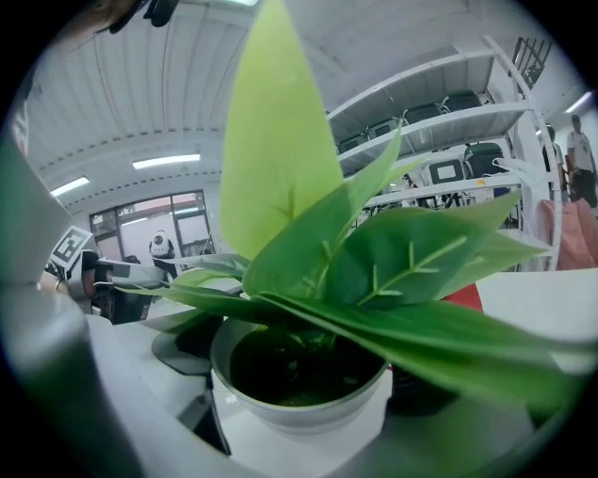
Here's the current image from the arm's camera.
Query: Can you tell how far the point at (395,195) is from the camera?
Result: roughly 889 mm
Query: Estimate the distance from the camera to the point at (330,120).
Result: roughly 1113 mm
Query: how much farther is the point at (184,232) compared to the point at (384,144)
Result: roughly 2410 mm
Query: Range to the point at (191,223)?
Result: roughly 3399 mm
Query: Determine whether the point at (345,150) or the point at (202,180) is closer to the camera.
Result: the point at (345,150)
